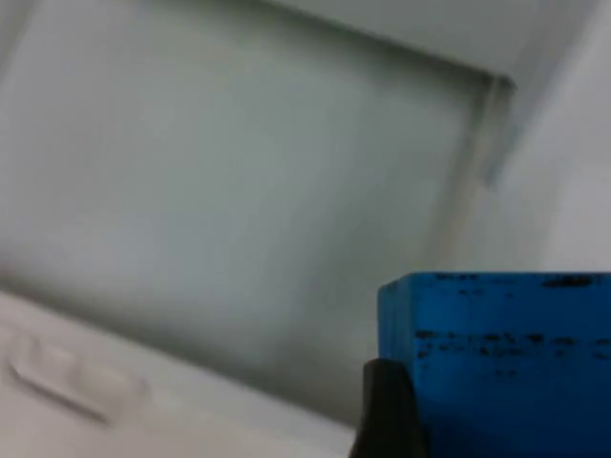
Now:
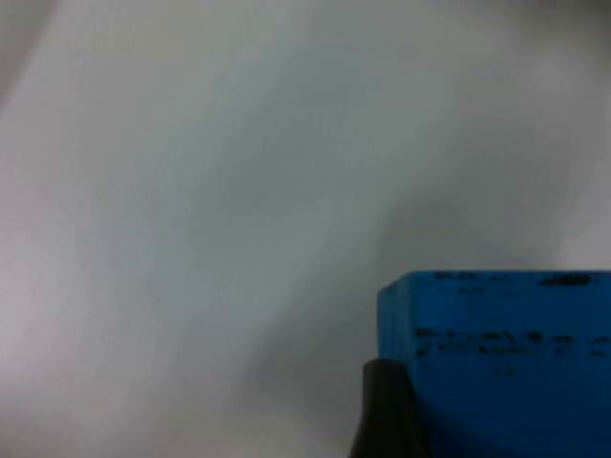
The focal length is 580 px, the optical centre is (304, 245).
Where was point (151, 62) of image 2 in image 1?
[70, 83]
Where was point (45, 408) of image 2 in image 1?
[26, 241]
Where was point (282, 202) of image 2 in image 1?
[135, 143]
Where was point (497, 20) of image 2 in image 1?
[236, 50]
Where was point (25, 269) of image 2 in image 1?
[14, 183]
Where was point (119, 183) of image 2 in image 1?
[57, 140]
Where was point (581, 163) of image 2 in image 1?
[277, 113]
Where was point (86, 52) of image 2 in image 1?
[38, 81]
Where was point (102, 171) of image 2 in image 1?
[48, 136]
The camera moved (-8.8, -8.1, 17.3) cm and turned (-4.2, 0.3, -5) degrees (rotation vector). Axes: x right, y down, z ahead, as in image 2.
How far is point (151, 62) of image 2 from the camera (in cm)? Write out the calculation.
In image 1: (70, 83)
Lens distortion: small
Corrected for the turn = (70, 83) rotated by (4.2, -0.3, 5) degrees = (78, 15)
Parallax in x = 78 - 151 = -73 px
Pixels from centre = 78 - 304 = -226 px
Depth = (focal length * move right - pixels from centre * move ahead) / parallax = (580 * (-8.8) - (-226) * 17.3) / (-73) = (-5104 - (-3909.8)) / (-73) = -1194.2 / (-73) = 16.4 cm
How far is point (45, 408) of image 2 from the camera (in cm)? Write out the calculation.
In image 1: (26, 241)
Lens distortion: small
Corrected for the turn = (26, 241) rotated by (4.2, -0.3, 5) degrees = (24, 174)
Parallax in y = 174 - 408 = -234 px
Pixels from centre = 174 - 245 = -71 px
Depth = (focal length * move down - pixels from centre * move ahead) / parallax = (580 * (-8.1) - (-71) * 17.3) / (-234) = (-4698 - (-1228.3)) / (-234) = -3469.7 / (-234) = 14.8 cm
